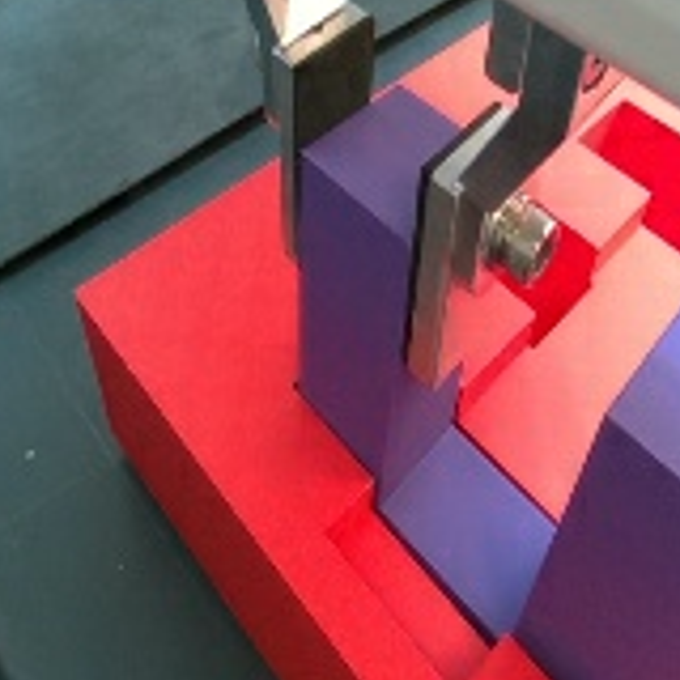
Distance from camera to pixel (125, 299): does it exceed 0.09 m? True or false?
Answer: True
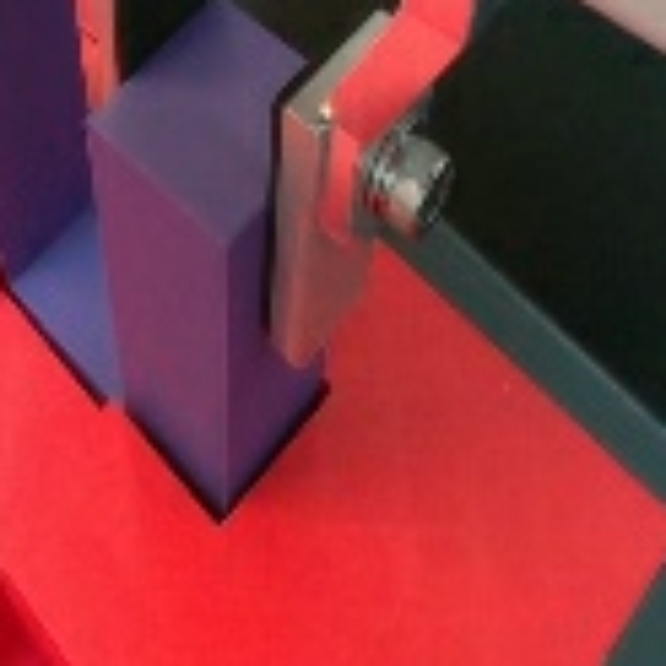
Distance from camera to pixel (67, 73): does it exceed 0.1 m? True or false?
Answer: True
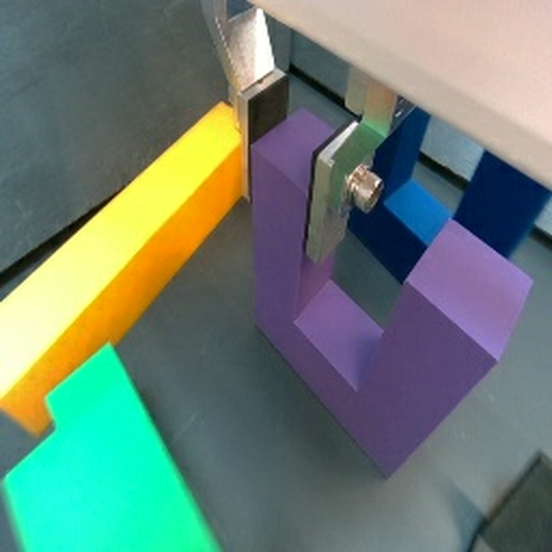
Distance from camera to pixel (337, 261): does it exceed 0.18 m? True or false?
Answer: True
